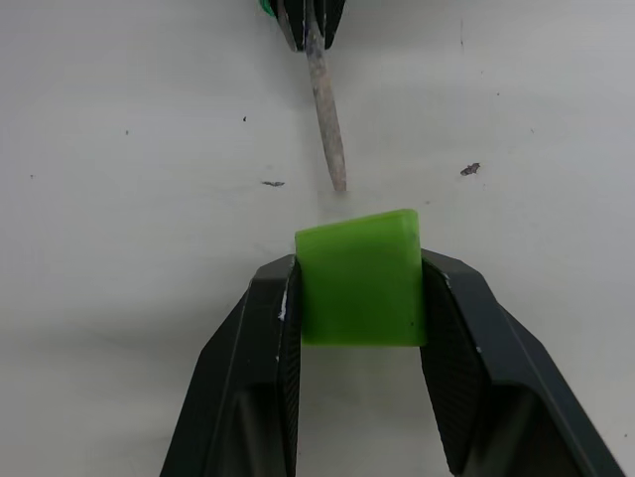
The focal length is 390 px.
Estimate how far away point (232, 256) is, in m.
0.103
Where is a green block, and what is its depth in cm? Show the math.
Pixel: (359, 280)
Edges: (356, 218), (365, 345)
Size in the image = sqrt((365 - 356)^2 + (345 - 218)^2) = 127 px
Actual size: about 2.7 cm
Distance = focal length * actual size / size in the image = 390 * 2.7 / 127 = 8.3 cm
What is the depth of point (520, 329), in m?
0.064
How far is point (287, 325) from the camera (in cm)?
6.9
